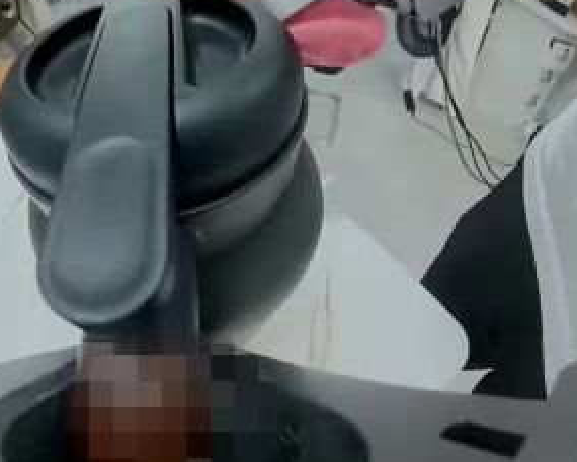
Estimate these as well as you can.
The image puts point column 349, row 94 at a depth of 2.072m.
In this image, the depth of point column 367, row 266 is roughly 0.310m.
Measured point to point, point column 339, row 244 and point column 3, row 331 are 0.325m apart.
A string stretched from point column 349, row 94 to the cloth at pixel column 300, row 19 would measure 2.104m.
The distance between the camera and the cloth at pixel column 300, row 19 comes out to 0.164m.
